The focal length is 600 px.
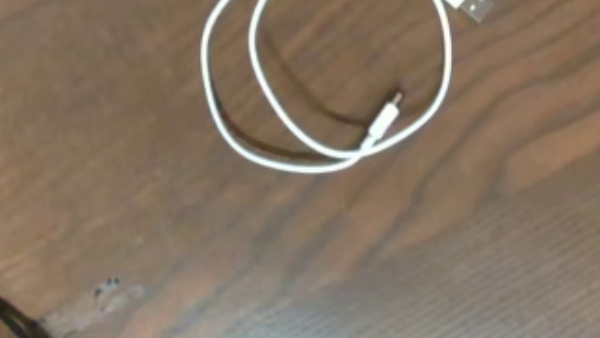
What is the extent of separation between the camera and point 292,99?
300mm

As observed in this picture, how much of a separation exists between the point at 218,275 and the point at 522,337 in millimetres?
155

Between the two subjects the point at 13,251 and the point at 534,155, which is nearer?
the point at 534,155

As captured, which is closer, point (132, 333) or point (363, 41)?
point (363, 41)

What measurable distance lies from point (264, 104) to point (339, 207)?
6.3cm

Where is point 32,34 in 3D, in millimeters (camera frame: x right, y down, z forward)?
(-138, -69, 309)

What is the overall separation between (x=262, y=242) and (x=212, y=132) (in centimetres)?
6.1

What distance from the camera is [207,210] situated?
30.7 centimetres

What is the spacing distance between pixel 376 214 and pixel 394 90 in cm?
6.2

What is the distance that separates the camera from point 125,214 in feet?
1.022

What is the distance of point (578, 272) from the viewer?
29.4cm

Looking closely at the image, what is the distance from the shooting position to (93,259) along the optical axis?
1.032ft

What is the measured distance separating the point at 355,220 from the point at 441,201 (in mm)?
43

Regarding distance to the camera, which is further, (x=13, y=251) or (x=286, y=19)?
(x=13, y=251)

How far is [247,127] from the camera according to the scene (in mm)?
303

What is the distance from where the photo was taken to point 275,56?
299mm

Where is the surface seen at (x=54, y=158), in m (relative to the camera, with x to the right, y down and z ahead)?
(-0.128, -0.005, 0.313)

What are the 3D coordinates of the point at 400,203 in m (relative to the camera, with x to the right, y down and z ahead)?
(0.049, 0.017, 0.299)

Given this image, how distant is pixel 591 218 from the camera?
291mm

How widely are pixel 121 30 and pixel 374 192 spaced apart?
0.151m

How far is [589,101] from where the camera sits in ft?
0.944
